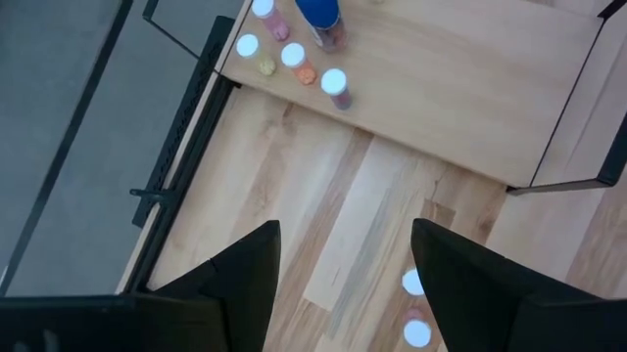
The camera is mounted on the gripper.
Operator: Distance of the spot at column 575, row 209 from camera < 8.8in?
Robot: nope
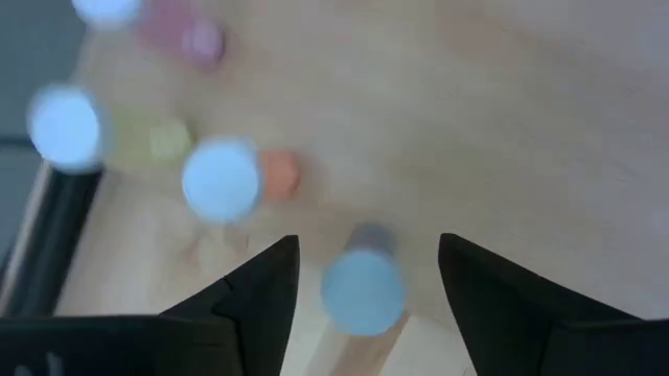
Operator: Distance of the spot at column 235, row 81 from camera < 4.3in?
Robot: nope
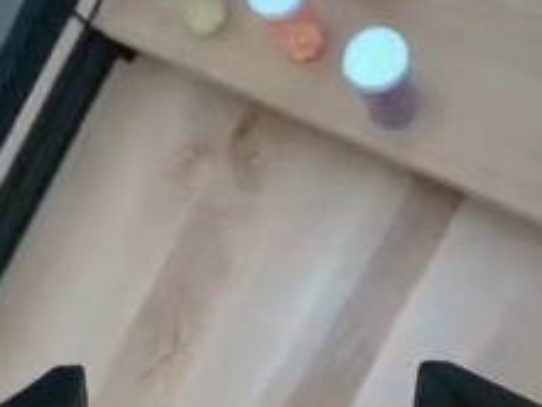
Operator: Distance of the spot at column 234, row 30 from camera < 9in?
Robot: nope
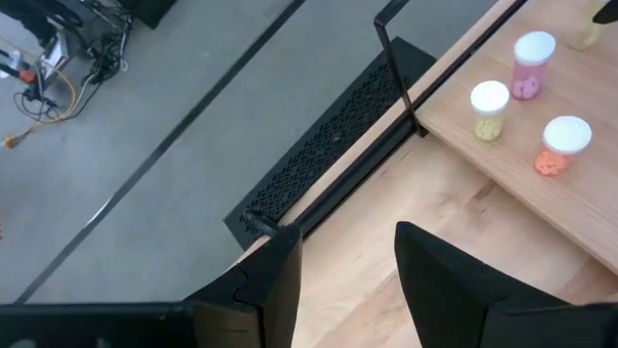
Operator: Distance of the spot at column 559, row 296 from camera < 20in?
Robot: yep
